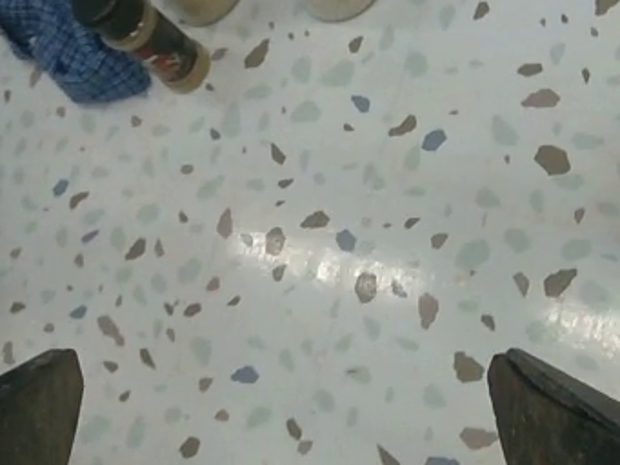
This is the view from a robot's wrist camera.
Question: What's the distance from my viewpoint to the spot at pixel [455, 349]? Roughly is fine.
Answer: 16 inches

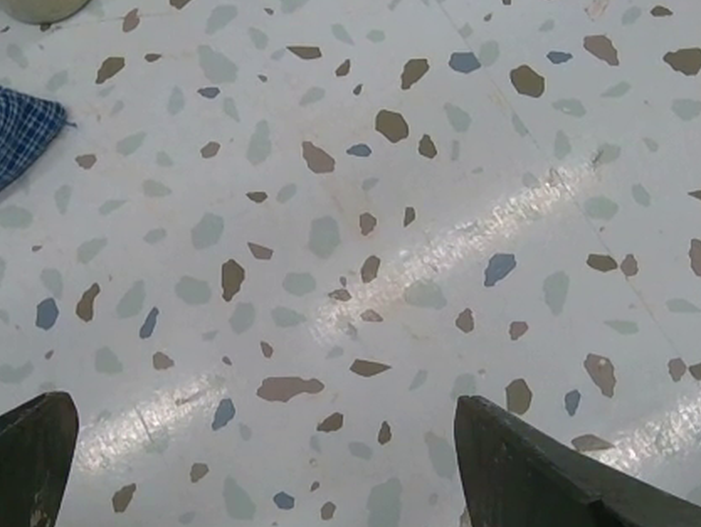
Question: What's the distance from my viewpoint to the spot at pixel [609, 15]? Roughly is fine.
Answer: 14 inches

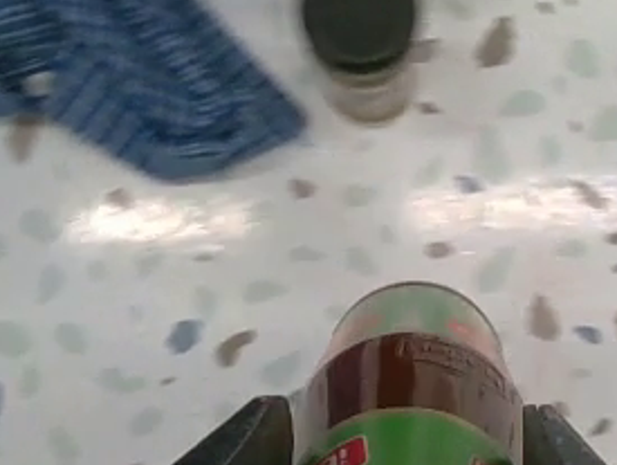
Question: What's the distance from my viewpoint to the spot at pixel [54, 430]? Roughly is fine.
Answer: 16 inches

